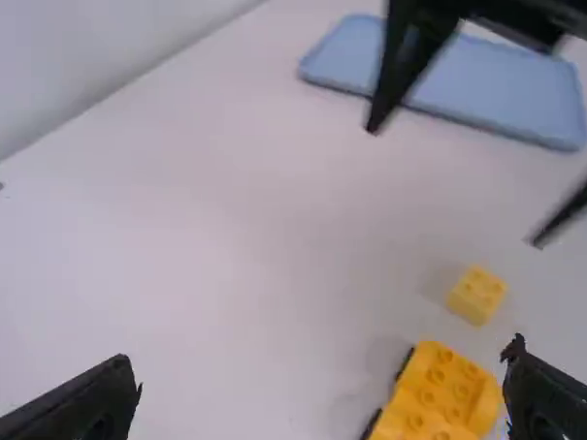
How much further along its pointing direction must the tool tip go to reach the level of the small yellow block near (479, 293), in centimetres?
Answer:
15.9 centimetres
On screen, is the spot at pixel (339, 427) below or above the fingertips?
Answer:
below
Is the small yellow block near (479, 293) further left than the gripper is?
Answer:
no
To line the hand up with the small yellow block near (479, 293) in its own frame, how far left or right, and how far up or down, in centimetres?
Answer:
right by 11.7 centimetres, down by 8.6 centimetres
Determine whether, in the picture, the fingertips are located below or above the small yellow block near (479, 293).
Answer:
below
